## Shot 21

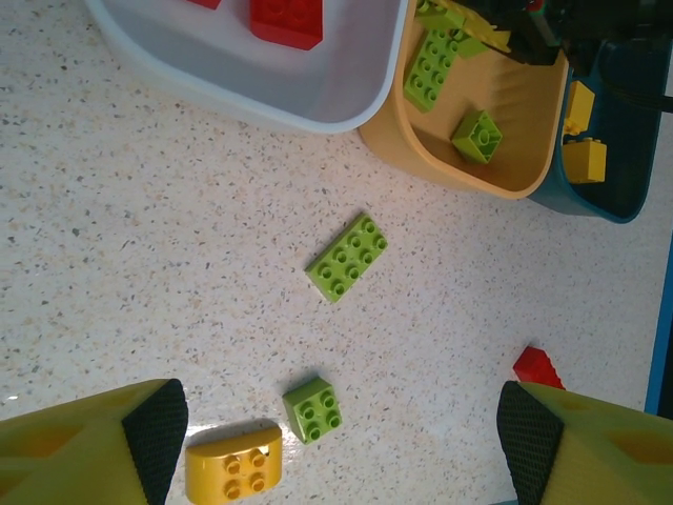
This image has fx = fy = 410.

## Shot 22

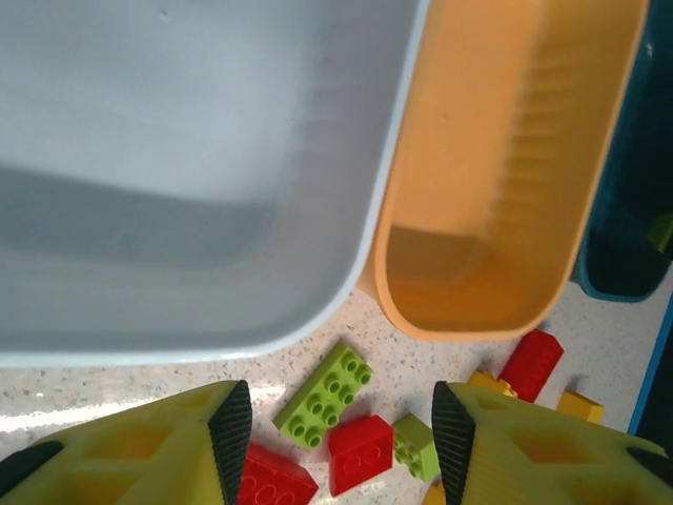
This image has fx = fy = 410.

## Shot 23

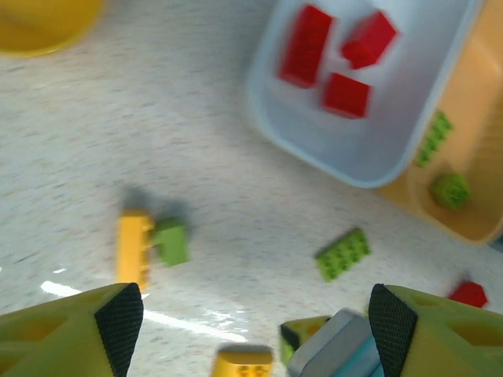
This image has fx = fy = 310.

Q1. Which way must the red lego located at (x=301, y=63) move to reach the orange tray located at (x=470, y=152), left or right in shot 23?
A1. Right.

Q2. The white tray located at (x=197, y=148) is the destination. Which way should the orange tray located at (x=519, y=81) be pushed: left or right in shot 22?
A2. Left.

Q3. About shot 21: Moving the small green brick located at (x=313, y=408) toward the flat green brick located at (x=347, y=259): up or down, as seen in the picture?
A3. Up.

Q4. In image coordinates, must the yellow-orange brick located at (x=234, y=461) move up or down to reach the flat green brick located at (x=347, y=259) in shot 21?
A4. Up.

